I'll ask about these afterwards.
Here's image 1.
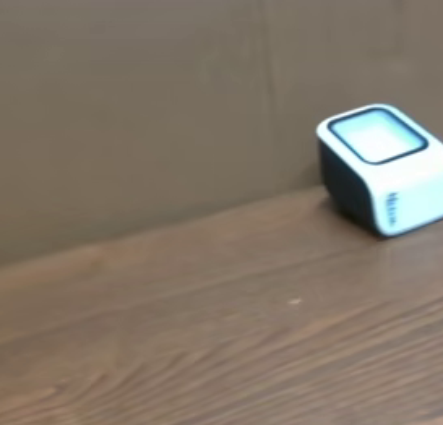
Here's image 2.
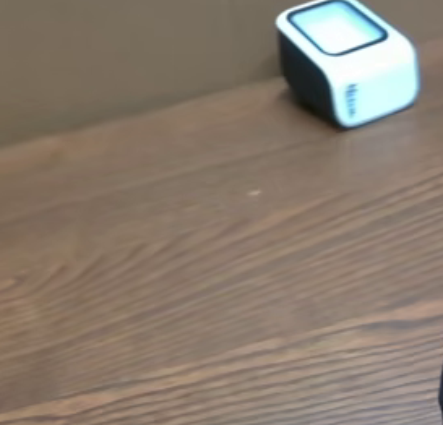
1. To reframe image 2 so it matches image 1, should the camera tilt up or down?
up
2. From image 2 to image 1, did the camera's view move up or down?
up
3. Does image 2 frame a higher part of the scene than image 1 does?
no
